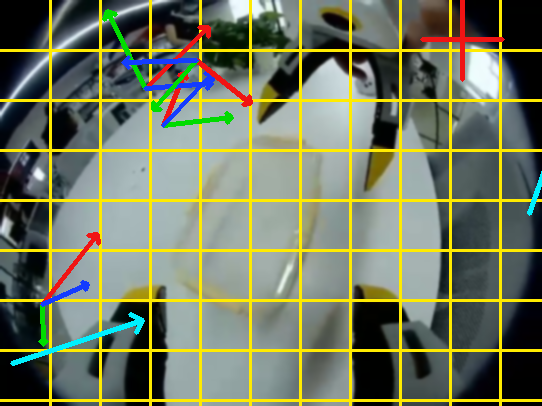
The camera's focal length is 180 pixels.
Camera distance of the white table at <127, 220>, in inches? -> About 10.7 in.
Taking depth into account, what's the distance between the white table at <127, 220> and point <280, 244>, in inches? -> About 11.7 in.
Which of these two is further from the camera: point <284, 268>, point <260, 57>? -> Point <260, 57>.
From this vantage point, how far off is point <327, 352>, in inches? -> About 5.2 in.
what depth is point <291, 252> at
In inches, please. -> About 7.9 in.
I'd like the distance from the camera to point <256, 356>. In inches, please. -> About 5.5 in.
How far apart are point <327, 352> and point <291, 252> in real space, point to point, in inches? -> About 5.0 in.
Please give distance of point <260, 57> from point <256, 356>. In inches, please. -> About 30.8 in.
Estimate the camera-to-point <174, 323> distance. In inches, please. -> About 6.6 in.
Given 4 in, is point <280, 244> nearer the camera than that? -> Nope.
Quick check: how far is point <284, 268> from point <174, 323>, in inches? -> About 6.3 in.
